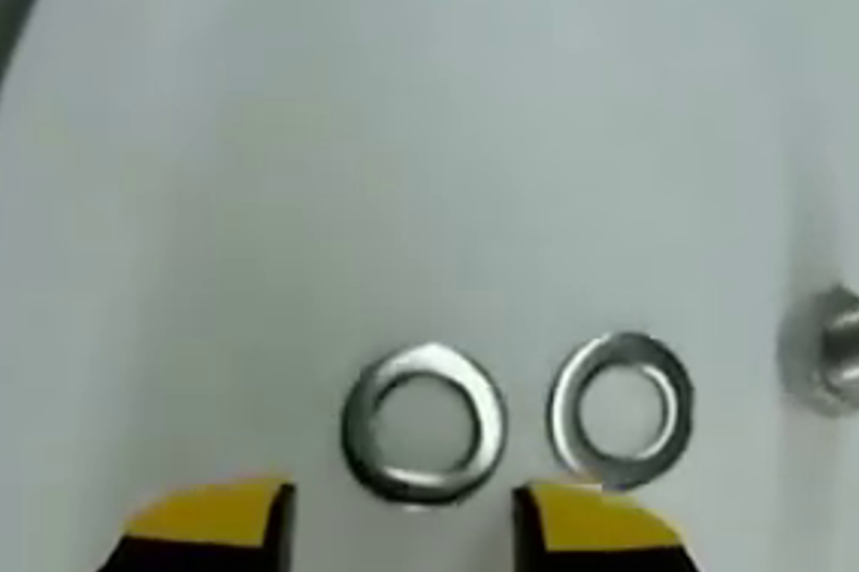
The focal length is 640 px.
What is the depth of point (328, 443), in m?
0.13
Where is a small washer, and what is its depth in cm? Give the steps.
Position in the image: (424, 361)
Edges: (343, 423), (503, 423)
Apparent span = 503 - 343 = 160 px
True span ~ 3.4 cm
Depth = focal length * true span / apparent span = 640 * 3.4 / 160 = 13.6 cm
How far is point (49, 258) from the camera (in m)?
0.14
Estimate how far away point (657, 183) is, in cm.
14.9
